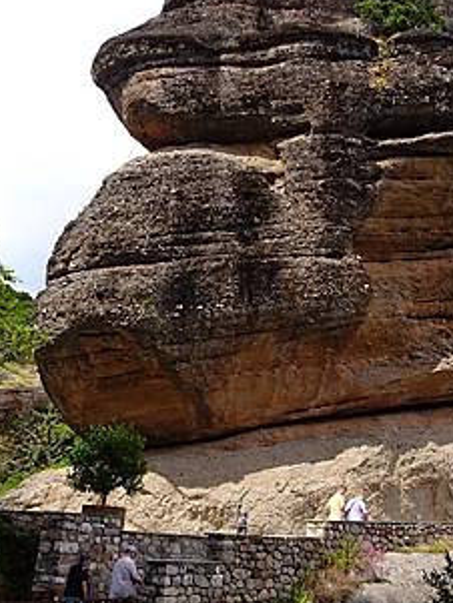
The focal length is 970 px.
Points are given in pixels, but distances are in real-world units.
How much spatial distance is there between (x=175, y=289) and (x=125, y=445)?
407cm

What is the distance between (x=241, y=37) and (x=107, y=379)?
9814mm

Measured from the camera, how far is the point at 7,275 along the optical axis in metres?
24.1

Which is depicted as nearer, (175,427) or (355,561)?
(355,561)

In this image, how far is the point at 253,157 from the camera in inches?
989

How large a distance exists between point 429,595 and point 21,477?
23.0m

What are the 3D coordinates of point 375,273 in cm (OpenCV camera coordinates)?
(375, -71, 2436)

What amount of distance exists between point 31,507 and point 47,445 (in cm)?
1331

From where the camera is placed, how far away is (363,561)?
60.1 ft

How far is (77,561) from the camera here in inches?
625

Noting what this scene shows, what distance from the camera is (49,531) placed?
16276mm

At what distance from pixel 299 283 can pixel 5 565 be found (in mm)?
9658

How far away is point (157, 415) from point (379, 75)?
34.6ft

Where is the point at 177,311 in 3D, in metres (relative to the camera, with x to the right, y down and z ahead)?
(-1.15, 0.23, 22.85)

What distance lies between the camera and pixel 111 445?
20786 millimetres

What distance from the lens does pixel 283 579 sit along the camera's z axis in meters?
17.3

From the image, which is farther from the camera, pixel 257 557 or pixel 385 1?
pixel 385 1

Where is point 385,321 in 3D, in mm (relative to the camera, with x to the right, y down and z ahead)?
(3990, 495, 24331)

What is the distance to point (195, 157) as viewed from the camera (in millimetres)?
24357

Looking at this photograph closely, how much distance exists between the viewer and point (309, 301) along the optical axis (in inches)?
915

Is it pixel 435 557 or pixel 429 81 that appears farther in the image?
pixel 429 81
